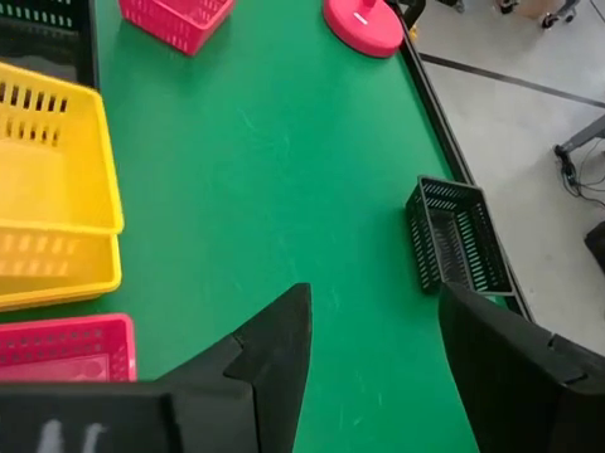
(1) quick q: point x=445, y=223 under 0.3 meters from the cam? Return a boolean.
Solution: false
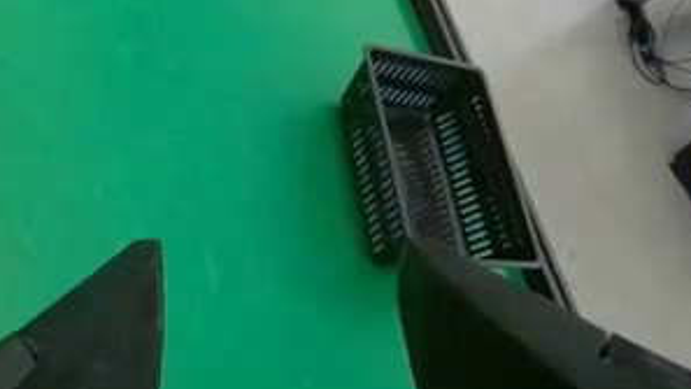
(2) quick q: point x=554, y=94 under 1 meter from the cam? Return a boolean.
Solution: false
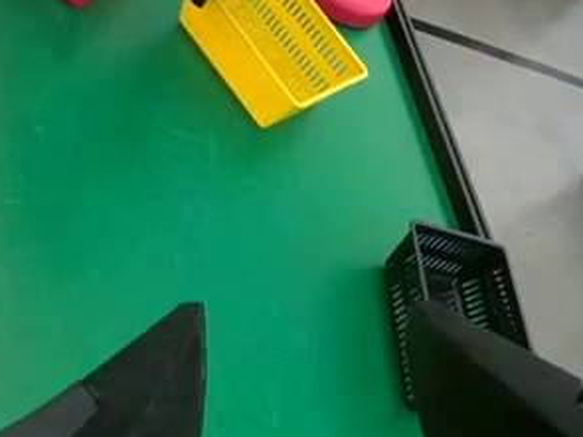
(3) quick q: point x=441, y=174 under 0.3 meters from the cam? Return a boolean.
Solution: false
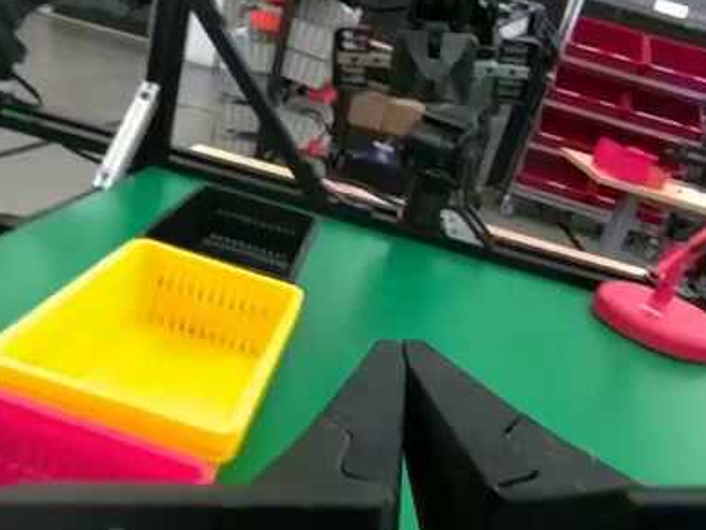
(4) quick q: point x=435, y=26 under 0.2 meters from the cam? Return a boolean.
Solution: false
